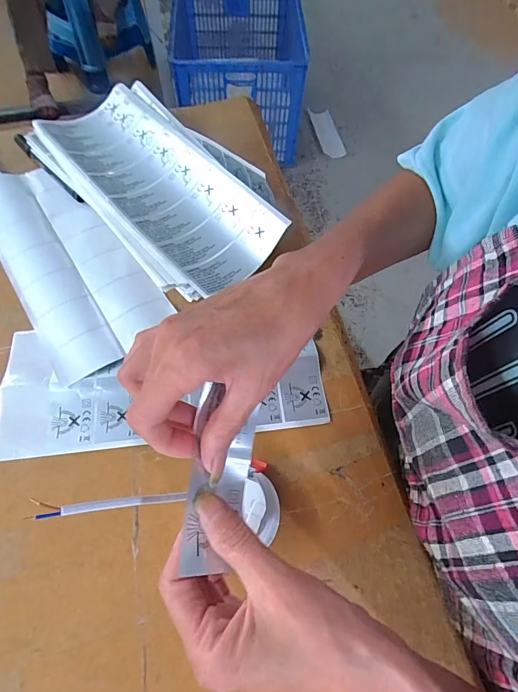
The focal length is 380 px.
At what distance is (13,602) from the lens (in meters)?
0.28

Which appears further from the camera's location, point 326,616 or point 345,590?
point 345,590

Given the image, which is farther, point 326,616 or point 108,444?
point 108,444

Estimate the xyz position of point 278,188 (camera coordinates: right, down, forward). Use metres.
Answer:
(0.025, -0.199, 0.476)

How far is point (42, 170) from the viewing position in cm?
47.1

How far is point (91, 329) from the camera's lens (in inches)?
14.70

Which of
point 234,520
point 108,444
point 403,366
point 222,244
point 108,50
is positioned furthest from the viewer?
point 108,50

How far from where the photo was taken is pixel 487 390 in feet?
0.64

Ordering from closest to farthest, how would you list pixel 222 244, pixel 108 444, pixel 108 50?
pixel 108 444 < pixel 222 244 < pixel 108 50

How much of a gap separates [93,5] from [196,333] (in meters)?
2.25

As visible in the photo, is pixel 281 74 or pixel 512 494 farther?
pixel 281 74

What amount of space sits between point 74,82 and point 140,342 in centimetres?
229.0

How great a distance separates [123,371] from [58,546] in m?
0.18

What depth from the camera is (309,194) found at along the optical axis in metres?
1.62

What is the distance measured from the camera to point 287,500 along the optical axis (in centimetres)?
31.5

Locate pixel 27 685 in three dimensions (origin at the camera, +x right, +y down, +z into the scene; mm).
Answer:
(-160, 234, 259)

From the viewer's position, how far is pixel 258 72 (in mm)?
1354

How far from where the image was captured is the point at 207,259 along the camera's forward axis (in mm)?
394

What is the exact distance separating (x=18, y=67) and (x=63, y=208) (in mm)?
1691

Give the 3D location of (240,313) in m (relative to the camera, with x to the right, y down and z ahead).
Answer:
(-0.009, -0.016, 0.188)

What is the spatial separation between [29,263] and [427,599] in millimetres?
483

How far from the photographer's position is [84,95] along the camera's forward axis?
77.08 inches

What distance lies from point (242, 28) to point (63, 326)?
222.0 cm
